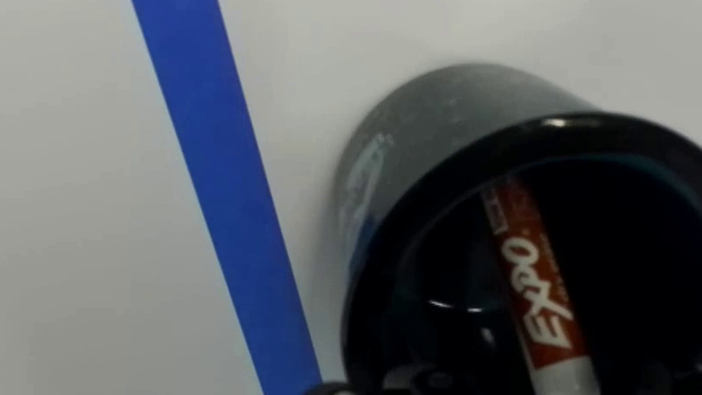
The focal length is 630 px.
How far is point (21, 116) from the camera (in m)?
0.19
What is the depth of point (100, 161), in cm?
20.3
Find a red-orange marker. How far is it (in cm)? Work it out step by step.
Pixel: (534, 283)
Opposite edges: (524, 350), (581, 329)
Size in pixels = √((581 − 524)² + (350 − 329)²) = 61 px
Real size ≈ 1.6 cm
Distance from the camera = focal length × real size / size in pixels = 630 × 1.6 / 61 = 16.5 cm
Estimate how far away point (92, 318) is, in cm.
22.6
